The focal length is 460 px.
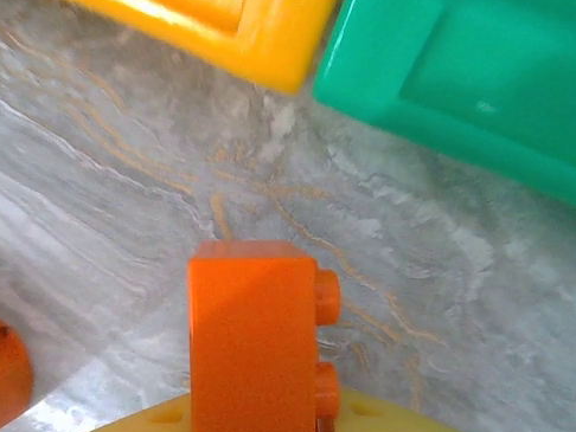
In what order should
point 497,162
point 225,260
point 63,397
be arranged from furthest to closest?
point 63,397
point 497,162
point 225,260

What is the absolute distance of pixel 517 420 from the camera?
122 millimetres

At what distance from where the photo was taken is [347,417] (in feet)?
0.250

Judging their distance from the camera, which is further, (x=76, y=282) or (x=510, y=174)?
(x=76, y=282)

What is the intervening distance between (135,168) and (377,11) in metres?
0.074

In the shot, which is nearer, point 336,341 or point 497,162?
point 497,162

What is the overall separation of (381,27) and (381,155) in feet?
0.159

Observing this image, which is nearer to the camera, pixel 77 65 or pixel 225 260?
pixel 225 260

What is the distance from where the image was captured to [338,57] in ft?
0.281

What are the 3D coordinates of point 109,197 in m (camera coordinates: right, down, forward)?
(-0.048, -0.005, 0.122)

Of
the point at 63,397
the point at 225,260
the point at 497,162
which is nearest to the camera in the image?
the point at 225,260

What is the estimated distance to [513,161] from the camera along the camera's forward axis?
0.092 meters

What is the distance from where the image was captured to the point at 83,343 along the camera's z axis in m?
0.120

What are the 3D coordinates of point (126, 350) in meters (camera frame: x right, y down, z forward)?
(-0.043, 0.036, 0.120)

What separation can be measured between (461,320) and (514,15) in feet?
0.248

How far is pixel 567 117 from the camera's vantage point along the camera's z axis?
8.5 centimetres

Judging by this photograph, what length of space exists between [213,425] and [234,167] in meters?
0.072

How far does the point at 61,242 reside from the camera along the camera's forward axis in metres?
0.121

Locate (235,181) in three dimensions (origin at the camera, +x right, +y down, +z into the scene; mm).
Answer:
(-14, -9, 123)

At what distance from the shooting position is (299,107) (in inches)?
4.92

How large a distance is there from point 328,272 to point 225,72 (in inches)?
2.86

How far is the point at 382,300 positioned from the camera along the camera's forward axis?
12.3cm

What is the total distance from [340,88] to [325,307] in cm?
4.2
